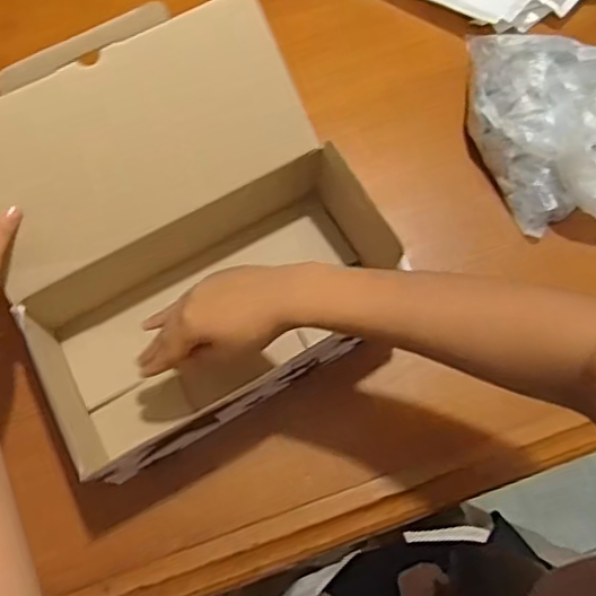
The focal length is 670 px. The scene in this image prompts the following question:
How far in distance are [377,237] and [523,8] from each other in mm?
331

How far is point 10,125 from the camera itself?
0.49 m

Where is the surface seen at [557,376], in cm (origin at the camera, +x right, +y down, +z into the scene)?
(14.1, 3.9, 38.9)

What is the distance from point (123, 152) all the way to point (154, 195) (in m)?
0.04

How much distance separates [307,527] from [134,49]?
1.366 feet

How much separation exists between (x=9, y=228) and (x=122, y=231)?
0.285ft

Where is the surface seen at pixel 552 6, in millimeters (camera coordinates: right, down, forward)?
(263, -307, 679)

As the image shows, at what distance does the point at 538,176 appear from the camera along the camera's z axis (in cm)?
61.8

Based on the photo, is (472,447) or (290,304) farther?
(472,447)

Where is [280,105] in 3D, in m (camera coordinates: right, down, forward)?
(-0.016, -0.161, 0.535)

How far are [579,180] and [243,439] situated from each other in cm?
36.6

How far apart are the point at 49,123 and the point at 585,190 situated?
0.45 metres

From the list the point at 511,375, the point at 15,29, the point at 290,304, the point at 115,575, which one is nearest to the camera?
the point at 511,375

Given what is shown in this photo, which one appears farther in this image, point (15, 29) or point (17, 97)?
point (15, 29)

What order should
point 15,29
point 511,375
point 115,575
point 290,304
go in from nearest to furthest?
point 511,375 < point 290,304 < point 115,575 < point 15,29

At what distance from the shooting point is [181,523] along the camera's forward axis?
582 mm

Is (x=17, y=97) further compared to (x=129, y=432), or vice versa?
(x=129, y=432)

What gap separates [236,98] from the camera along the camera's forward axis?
52.5cm

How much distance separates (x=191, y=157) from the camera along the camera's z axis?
53.4 cm

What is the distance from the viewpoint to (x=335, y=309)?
442 millimetres

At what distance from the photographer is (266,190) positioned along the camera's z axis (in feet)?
1.90

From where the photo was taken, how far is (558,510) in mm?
1294

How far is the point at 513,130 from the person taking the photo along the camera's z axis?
0.60 metres
